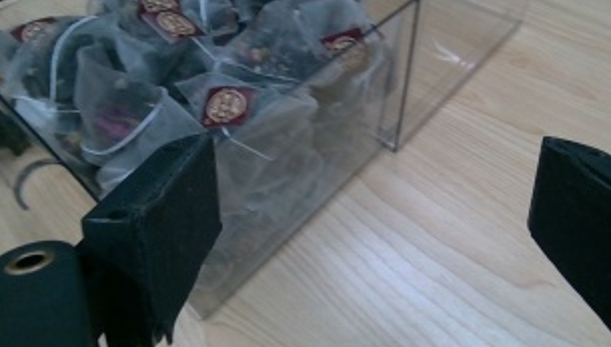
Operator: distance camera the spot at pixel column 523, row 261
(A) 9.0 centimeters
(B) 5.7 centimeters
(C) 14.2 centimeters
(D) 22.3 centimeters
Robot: D
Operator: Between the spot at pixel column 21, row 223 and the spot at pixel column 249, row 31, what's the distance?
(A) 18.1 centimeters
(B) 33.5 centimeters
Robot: A
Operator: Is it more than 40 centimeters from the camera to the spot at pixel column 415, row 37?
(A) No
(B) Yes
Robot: A
